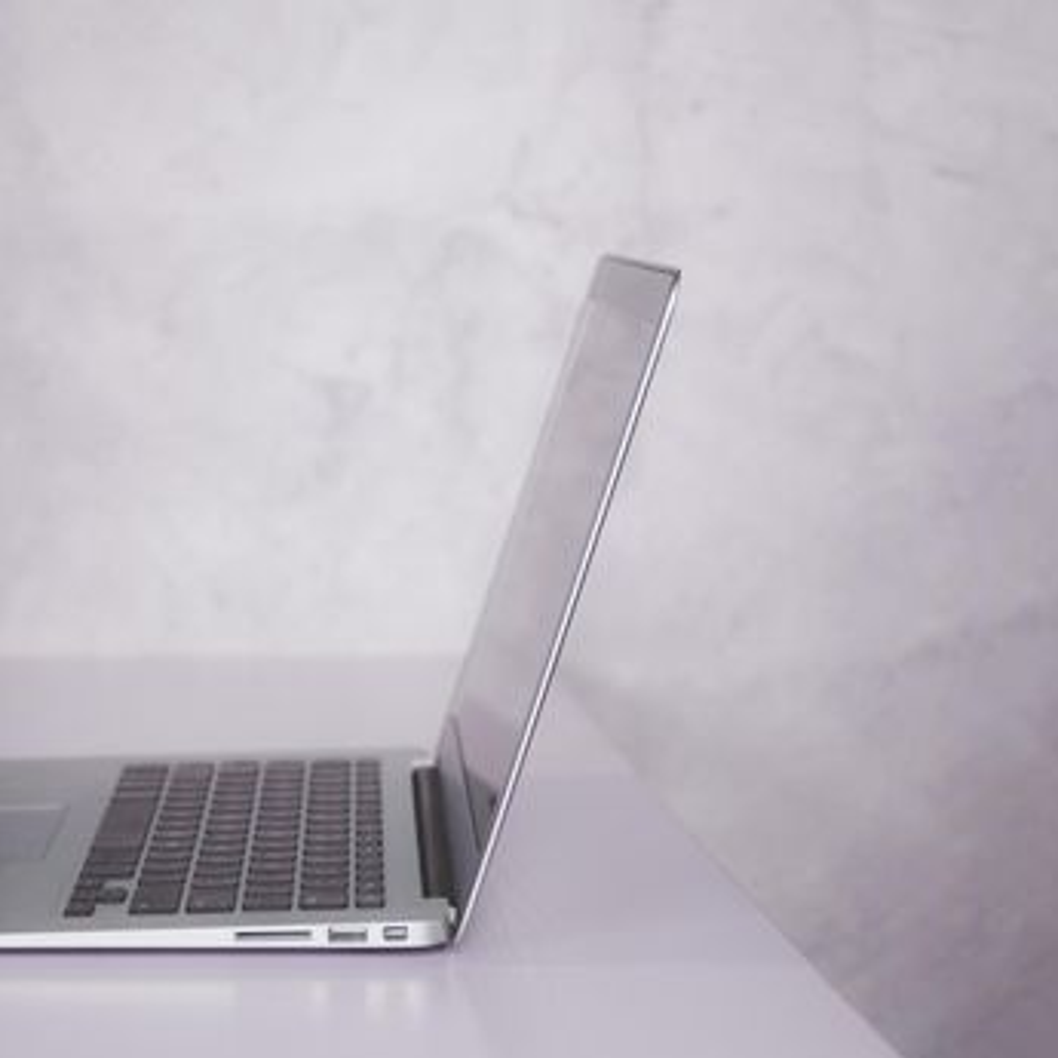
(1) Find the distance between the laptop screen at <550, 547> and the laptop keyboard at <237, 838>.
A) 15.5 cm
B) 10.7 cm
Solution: A)
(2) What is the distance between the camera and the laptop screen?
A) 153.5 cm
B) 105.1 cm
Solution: B)
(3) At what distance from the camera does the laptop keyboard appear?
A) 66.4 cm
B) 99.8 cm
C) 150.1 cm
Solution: B)
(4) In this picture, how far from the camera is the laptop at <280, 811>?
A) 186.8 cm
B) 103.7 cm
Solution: B)
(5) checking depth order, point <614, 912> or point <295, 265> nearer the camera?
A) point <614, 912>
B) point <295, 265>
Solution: A)
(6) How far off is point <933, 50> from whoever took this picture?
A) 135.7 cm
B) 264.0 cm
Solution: A)
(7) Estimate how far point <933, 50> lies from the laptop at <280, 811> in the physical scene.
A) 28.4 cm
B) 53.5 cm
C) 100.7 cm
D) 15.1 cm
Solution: B)
